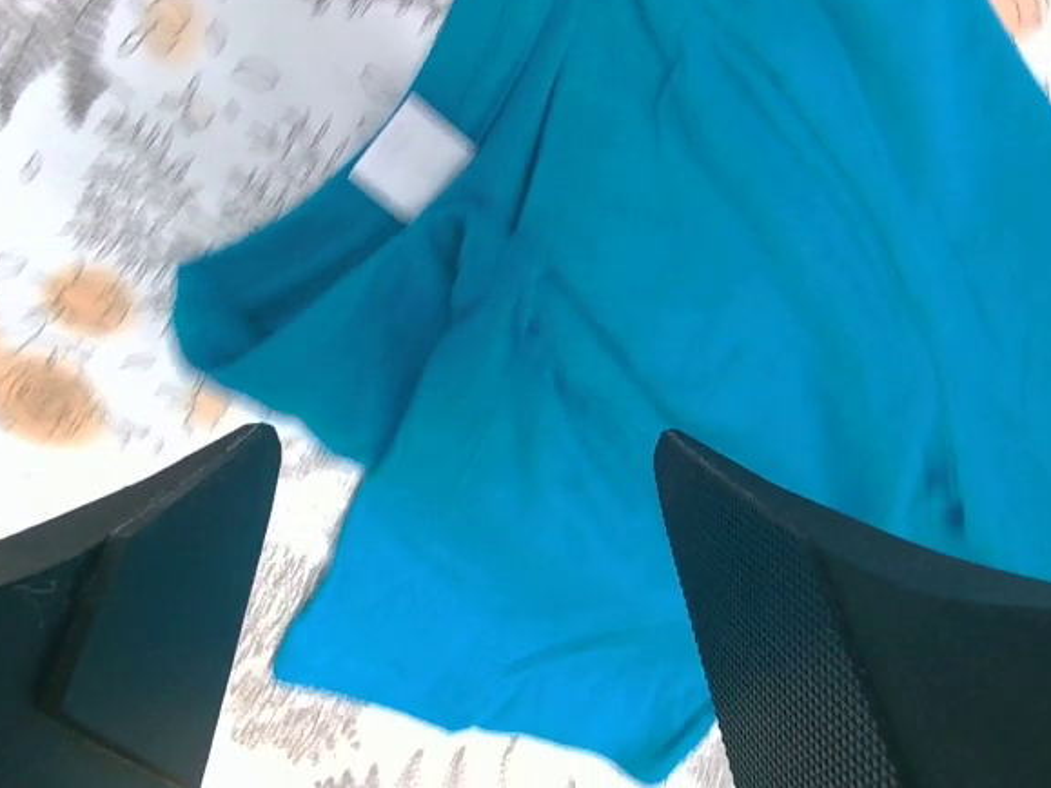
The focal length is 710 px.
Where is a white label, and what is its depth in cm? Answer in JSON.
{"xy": [418, 153], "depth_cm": 18.7}
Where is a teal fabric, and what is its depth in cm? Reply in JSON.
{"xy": [754, 216], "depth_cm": 20.3}
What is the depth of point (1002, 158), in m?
0.195
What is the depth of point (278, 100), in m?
0.187
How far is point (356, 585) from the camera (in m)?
0.252
